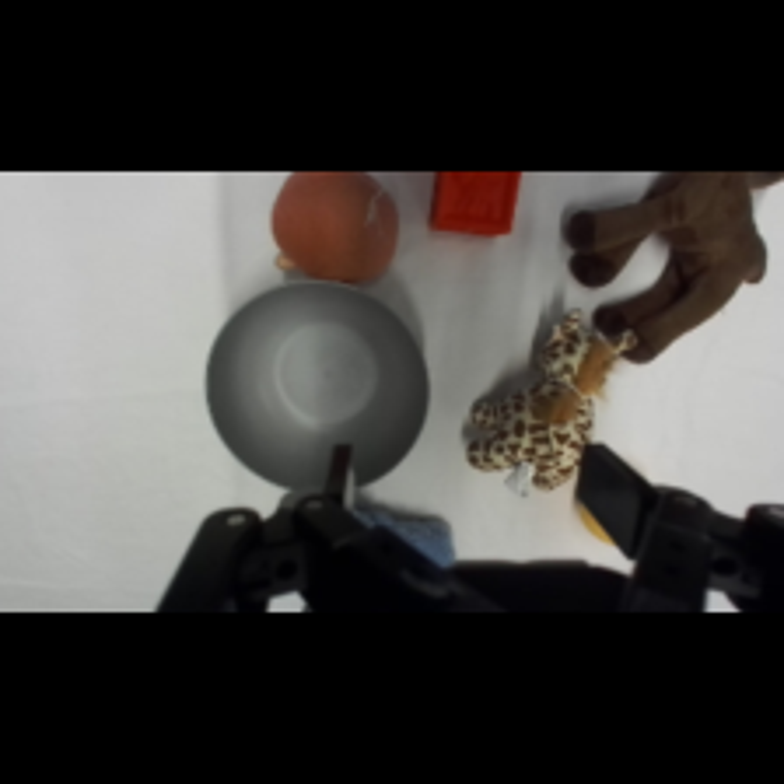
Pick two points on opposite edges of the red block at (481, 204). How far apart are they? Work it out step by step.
Actual size ≈ 6.0 cm
Edges: (432, 204), (516, 204)
Size in pixels = 516 - 432 = 84 px
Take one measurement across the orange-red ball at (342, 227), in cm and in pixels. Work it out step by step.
Actual size ≈ 8.5 cm
Edges: (274, 227), (397, 227)
Size in pixels = 397 - 274 = 123 px
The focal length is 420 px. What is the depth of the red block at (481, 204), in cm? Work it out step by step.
Depth = focal length * actual size / size in pixels = 420 * 6.0 / 84 = 30.0 cm
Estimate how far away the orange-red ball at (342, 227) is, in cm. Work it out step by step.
Depth = focal length * actual size / size in pixels = 420 * 8.5 / 123 = 29.0 cm
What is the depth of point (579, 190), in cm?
34.4
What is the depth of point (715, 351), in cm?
38.2
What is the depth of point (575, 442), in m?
0.312
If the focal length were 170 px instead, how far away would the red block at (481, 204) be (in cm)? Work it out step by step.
Depth = focal length * actual size / size in pixels = 170 * 6.0 / 84 = 12.1 cm
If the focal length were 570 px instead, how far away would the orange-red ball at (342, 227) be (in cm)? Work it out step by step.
Depth = focal length * actual size / size in pixels = 570 * 8.5 / 123 = 39.4 cm
